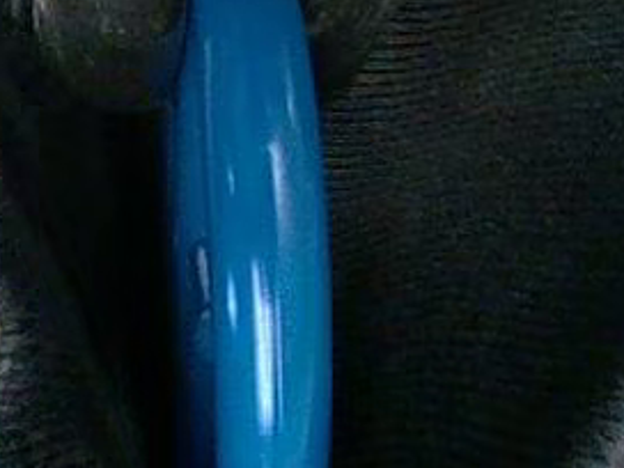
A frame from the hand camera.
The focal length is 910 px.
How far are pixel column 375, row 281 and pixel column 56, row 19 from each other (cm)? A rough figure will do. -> 4 cm
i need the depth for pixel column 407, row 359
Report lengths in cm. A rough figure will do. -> 9 cm
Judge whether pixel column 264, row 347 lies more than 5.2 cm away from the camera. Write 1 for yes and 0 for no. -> 1
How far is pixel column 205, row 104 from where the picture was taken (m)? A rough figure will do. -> 0.06 m
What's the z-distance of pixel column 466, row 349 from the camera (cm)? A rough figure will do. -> 9 cm
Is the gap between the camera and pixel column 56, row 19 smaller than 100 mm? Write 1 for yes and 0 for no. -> 1
